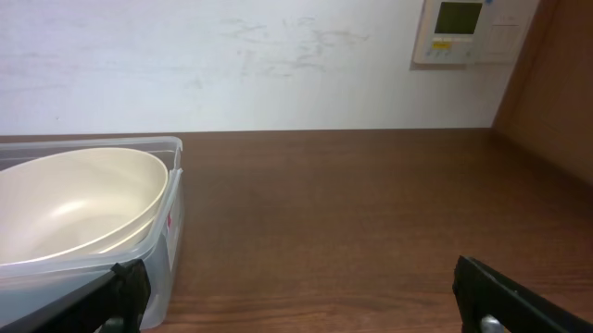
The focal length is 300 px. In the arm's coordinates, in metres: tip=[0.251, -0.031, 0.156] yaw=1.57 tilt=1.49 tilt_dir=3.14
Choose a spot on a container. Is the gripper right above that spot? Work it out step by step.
Container: at (38, 281)
Going straight down, the gripper lands: below the image
Error right in the image: about -0.154 m
Error up in the image: about 0.058 m
Image right, in the arm's axes = (cos(yaw), sin(yaw)) = (cos(1.57), sin(1.57)) = (0.001, 1.000)
Image up, in the arm's axes = (-sin(yaw), cos(yaw)) = (-1.000, 0.001)
Move = error right * image right + error up * image up = -0.154 * (0.001, 1.000) + 0.058 * (-1.000, 0.001) = (-0.058, -0.154) m
Target = tip + move = (0.251, -0.031) + (-0.058, -0.154) = (0.193, -0.185) m
Distance to move = sqrt((-0.058)^2 + (-0.154)^2) = 0.165 m
Lined up (within 0.02 m)? 0.165 >= 0.02, so no
